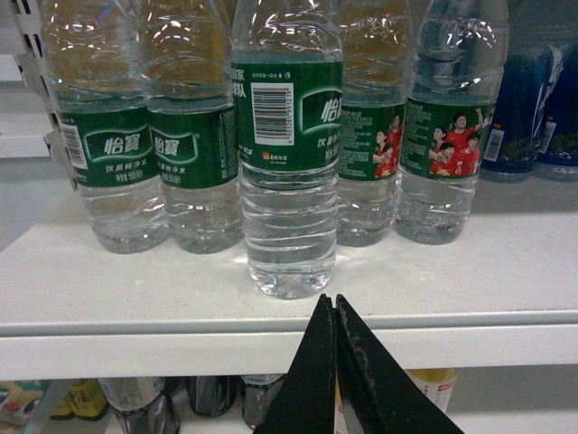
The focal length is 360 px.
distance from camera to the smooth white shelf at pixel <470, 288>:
25.8 cm
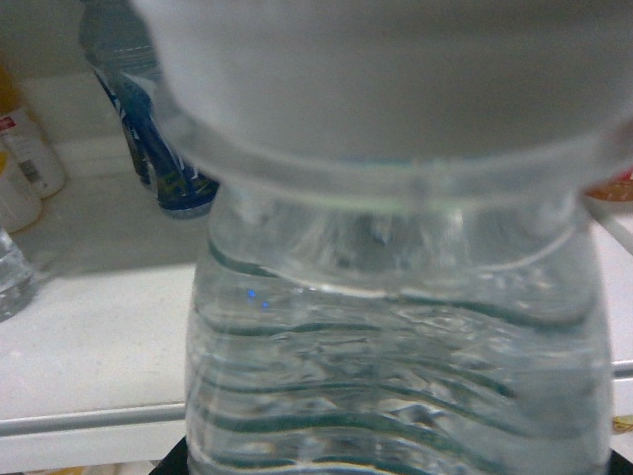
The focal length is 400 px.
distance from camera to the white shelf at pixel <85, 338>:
29.1 cm
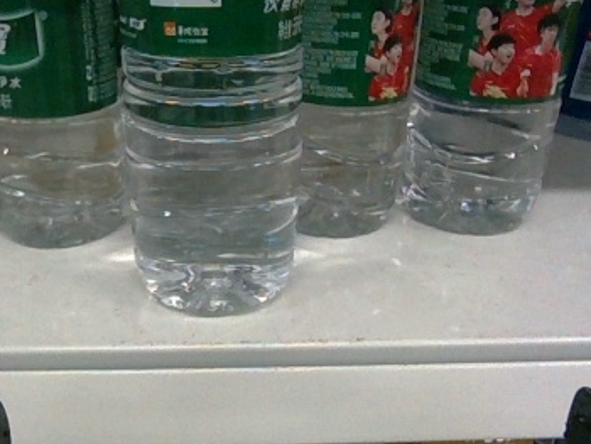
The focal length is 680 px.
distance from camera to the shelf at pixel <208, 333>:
23.9 cm
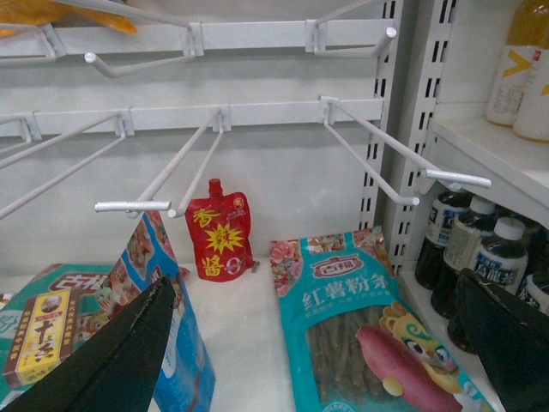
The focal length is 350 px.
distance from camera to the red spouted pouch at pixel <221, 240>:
54.0 cm
